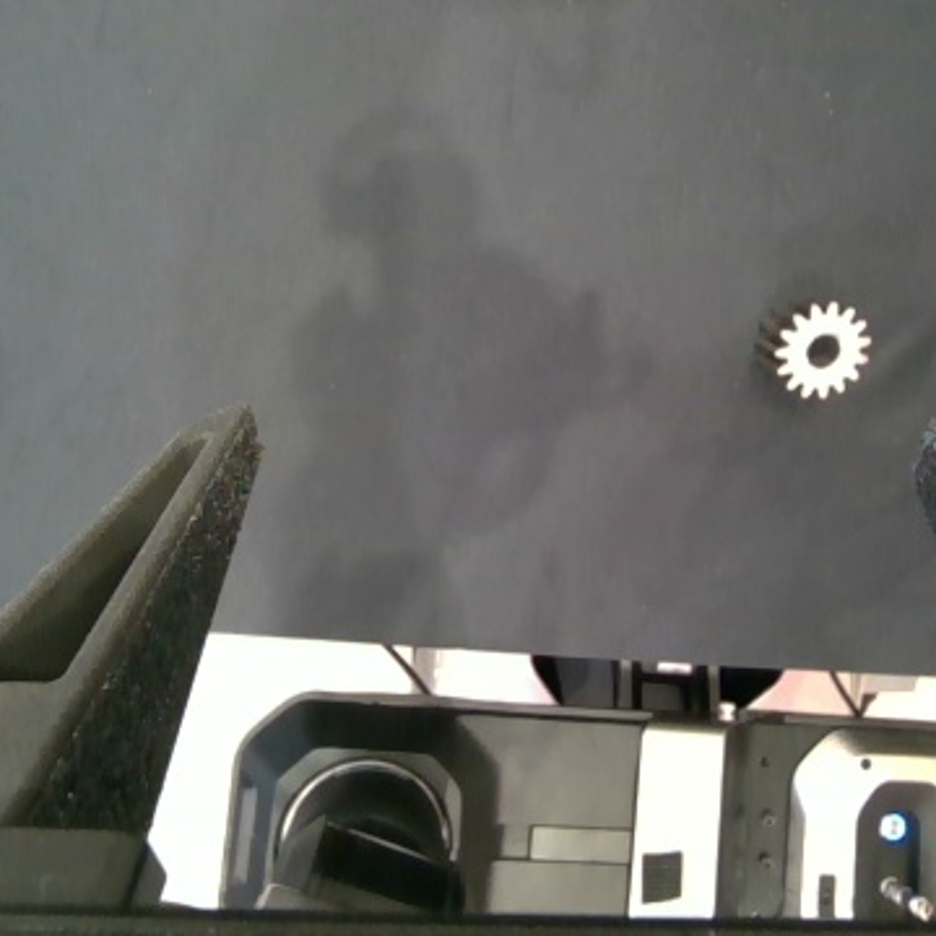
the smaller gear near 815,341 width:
4.4 cm
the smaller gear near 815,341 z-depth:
37.2 cm
